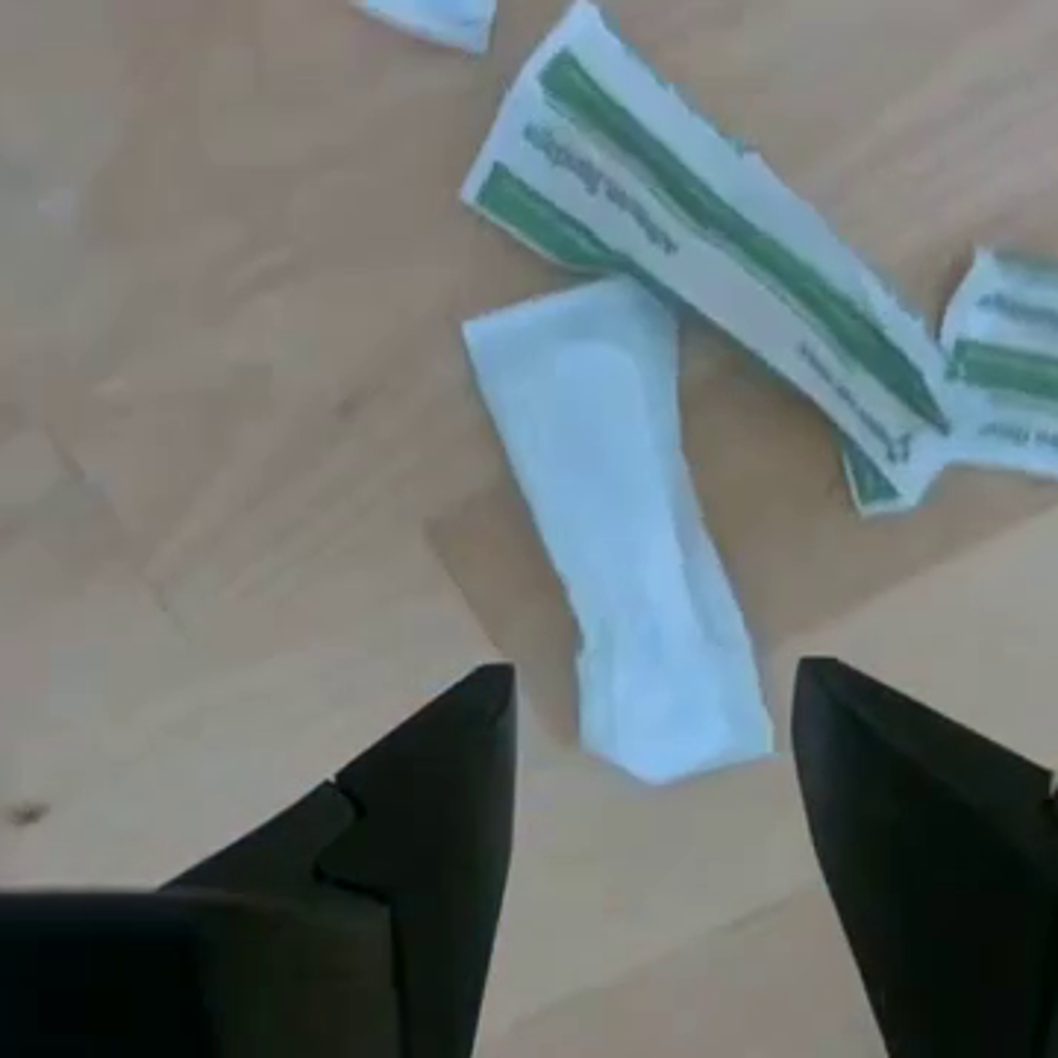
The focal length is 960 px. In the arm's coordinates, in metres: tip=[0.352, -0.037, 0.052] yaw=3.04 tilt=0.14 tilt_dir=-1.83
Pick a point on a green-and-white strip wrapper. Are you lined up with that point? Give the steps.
Green-and-white strip wrapper: pixel (609, 177)
Going straight down, the gripper lands at: (616, 578)
Gap right in the picture ≈ -0.002 m
Gap up in the picture ≈ 0.063 m
Picture right, in the arm's axes = (cos(yaw), sin(yaw)) = (cos(3.04), sin(3.04)) = (-0.995, 0.101)
Picture up, in the arm's axes = (-sin(yaw), cos(yaw)) = (-0.101, -0.995)
Move = gap right × picture right + gap up × picture up = -0.002 × (-0.995, 0.101) + 0.063 × (-0.101, -0.995) = (-0.004, -0.063) m
Goal = tip + move = (0.352, -0.037) + (-0.004, -0.063) = (0.348, -0.100) m
Length of the move = √((-0.004)² + (-0.063)²) = 0.063 m
Lined up (within 0.02 m)? 0.063 ≥ 0.02, so no
